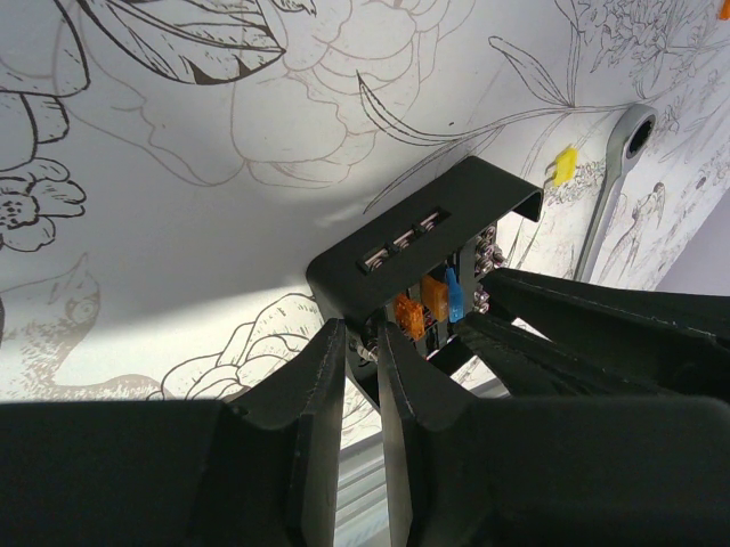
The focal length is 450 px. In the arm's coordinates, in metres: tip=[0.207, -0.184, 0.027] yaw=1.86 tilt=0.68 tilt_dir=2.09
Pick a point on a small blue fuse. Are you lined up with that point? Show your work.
Small blue fuse: pixel (454, 290)
Spot straight below the gripper: (324, 306)
Offset right in the image ≈ 0.041 m
Offset up in the image ≈ 0.001 m
Image right, in the arm's axes = (cos(yaw), sin(yaw)) = (cos(1.86), sin(1.86)) = (-0.285, 0.958)
Image up, in the arm's axes = (-sin(yaw), cos(yaw)) = (-0.958, -0.285)
Move = offset right · image right + offset up · image up = 0.041 · (-0.285, 0.958) + 0.001 · (-0.958, -0.285) = (-0.013, 0.039) m
Target = tip + move = (0.207, -0.184) + (-0.013, 0.039) = (0.194, -0.145) m
Length of the move = √((-0.013)² + 0.039²) = 0.041 m
Lined up (within 0.02 m)? 0.041 ≥ 0.02, so no
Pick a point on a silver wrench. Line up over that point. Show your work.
Silver wrench: pixel (632, 131)
Spot straight below the gripper: (324, 306)
Offset right in the image ≈ 0.207 m
Offset up in the image ≈ 0.008 m
Image right, in the arm's axes = (cos(yaw), sin(yaw)) = (cos(1.86), sin(1.86)) = (-0.285, 0.958)
Image up, in the arm's axes = (-sin(yaw), cos(yaw)) = (-0.958, -0.285)
Move = offset right · image right + offset up · image up = 0.207 · (-0.285, 0.958) + 0.008 · (-0.958, -0.285) = (-0.067, 0.196) m
Target = tip + move = (0.207, -0.184) + (-0.067, 0.196) = (0.140, 0.012) m
Length of the move = √((-0.067)² + 0.196²) = 0.207 m
Lined up already (within 0.02 m)? 0.207 ≥ 0.02, so no
